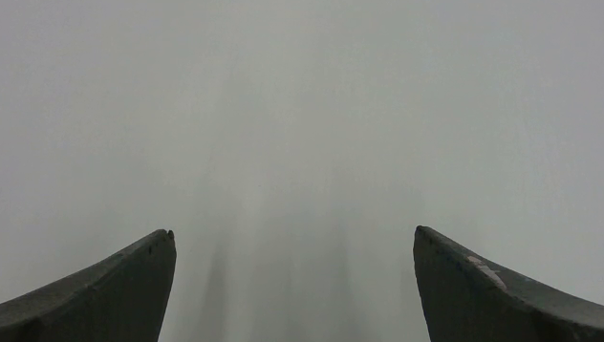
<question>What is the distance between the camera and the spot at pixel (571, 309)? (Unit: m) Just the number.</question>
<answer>0.076</answer>
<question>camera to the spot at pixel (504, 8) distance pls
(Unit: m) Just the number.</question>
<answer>0.314</answer>
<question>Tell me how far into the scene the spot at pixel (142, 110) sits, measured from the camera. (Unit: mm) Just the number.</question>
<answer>249</answer>
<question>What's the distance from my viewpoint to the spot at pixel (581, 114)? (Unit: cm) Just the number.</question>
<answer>26.4</answer>
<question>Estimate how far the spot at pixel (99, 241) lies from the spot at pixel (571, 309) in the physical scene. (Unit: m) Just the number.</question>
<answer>0.200</answer>
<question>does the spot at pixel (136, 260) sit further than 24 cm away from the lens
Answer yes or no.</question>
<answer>No</answer>
